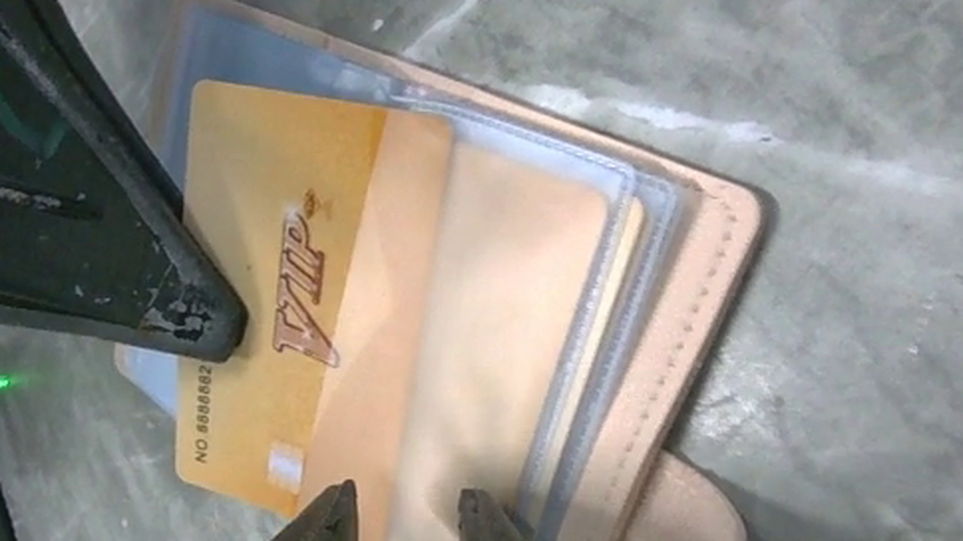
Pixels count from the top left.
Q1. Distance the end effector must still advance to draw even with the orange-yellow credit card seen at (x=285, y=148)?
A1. Close to 0.063 m.

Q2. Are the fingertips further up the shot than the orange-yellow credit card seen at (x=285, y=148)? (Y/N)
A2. N.

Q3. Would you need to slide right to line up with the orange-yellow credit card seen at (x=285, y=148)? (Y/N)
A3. N

